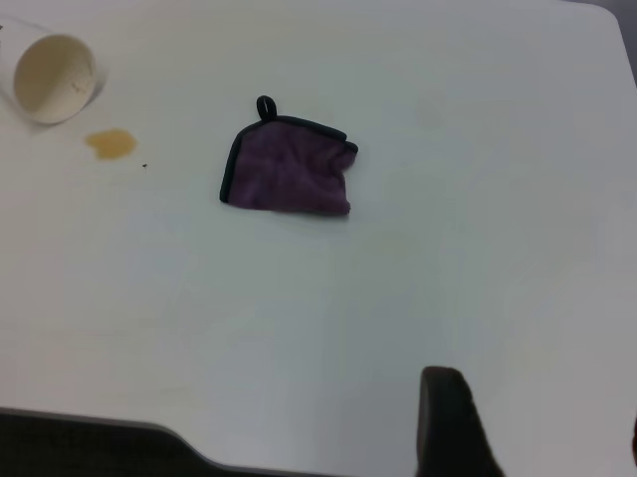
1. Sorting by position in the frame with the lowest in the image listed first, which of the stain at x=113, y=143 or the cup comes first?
The stain
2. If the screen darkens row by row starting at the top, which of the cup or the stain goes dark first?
The cup
